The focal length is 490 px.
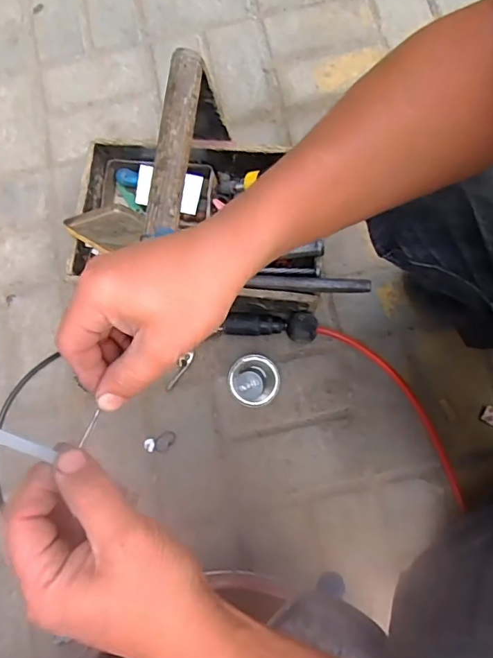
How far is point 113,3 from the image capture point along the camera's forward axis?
2.874 feet

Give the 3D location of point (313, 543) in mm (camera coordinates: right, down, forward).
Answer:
(93, 296, 700)

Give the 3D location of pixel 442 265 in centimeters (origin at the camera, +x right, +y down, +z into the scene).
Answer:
(16.3, -5.3, 40.8)

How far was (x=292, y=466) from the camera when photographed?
2.366 ft

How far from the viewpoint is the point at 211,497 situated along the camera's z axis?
0.719m

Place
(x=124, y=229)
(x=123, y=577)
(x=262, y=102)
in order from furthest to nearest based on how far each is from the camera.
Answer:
(x=262, y=102) → (x=124, y=229) → (x=123, y=577)

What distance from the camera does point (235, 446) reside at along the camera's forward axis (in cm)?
73.0

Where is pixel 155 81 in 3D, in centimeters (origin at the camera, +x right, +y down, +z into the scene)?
(-15.9, -43.5, 84.9)

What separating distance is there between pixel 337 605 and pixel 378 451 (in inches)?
12.02

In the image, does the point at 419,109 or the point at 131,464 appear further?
the point at 131,464

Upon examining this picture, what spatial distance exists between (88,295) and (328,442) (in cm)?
53.9

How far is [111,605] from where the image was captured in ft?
0.786

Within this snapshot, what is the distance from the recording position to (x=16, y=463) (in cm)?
74.0

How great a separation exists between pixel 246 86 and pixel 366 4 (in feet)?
0.842

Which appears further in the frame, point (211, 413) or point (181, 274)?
point (211, 413)

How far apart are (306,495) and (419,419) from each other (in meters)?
0.196

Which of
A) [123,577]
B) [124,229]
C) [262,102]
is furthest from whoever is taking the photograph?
[262,102]

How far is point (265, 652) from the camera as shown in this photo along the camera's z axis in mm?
263

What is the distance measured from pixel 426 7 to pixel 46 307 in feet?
2.666

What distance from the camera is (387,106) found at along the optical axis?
0.911 ft

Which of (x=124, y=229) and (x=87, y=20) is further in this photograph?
(x=87, y=20)

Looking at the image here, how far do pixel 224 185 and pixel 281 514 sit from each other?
1.594 ft

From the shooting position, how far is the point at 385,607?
2.208ft
